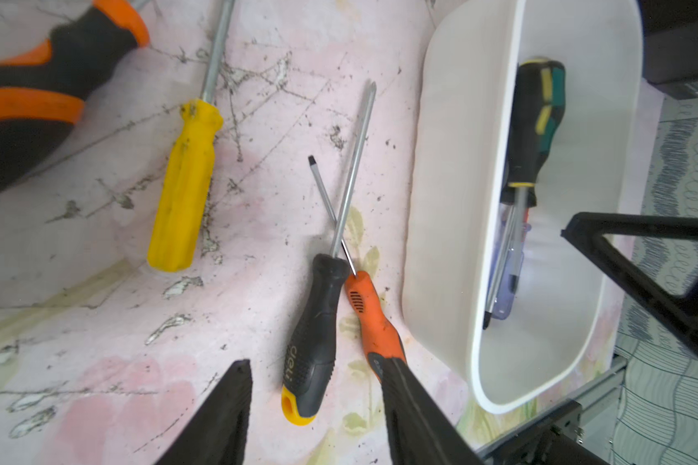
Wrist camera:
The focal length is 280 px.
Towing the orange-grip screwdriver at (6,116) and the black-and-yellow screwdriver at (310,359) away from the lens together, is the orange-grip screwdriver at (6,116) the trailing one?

yes

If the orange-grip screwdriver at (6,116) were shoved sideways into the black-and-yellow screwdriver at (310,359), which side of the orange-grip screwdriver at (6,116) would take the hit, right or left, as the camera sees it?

right

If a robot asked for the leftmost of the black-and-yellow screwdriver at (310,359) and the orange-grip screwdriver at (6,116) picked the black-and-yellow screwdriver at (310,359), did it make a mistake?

yes

